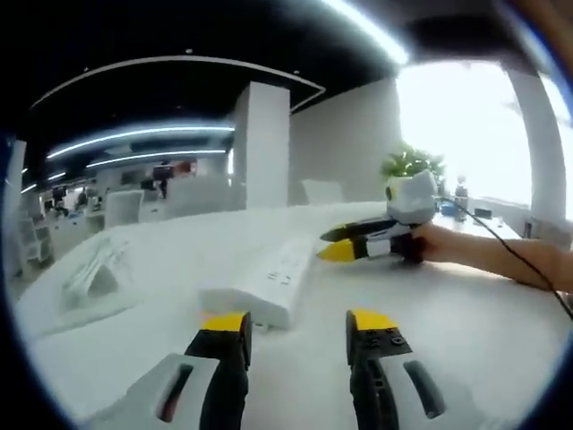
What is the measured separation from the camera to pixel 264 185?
279.2cm

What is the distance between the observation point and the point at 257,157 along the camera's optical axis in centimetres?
264.4

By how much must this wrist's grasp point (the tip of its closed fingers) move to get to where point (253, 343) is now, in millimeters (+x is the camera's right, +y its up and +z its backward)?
(-28, -39, 0)

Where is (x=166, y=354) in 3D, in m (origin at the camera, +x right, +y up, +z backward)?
(-0.095, -0.096, -0.094)

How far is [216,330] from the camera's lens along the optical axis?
8.0 cm

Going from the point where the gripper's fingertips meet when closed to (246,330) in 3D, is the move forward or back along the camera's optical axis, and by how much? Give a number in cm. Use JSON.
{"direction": "back", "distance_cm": 3.5}

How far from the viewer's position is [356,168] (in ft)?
8.244

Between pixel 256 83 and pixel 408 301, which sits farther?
pixel 256 83

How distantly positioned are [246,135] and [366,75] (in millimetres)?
2047

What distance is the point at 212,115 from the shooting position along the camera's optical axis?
323.1cm

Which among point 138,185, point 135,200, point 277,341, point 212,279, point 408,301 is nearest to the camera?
point 277,341

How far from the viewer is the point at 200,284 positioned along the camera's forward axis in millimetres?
205

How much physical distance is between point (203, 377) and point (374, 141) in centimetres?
270.2

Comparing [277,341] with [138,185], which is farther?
[138,185]

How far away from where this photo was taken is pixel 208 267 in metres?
0.253

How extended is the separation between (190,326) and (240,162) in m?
2.904

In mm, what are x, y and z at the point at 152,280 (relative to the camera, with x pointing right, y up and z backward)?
(-188, -72, -194)

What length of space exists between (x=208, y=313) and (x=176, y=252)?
21.1 centimetres

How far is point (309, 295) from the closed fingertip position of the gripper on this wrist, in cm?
7.8

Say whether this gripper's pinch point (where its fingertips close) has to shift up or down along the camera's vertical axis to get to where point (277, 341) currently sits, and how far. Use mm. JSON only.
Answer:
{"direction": "down", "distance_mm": 39}

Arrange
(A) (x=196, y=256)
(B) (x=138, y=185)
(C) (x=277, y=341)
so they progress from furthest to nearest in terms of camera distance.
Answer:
(B) (x=138, y=185) → (A) (x=196, y=256) → (C) (x=277, y=341)

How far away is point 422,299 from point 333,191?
56.59 inches

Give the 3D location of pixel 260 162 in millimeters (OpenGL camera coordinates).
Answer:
(-492, 953, -2697)

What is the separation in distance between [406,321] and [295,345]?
10.5cm

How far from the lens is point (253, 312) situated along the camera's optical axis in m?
0.145

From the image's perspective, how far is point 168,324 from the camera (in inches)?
4.98
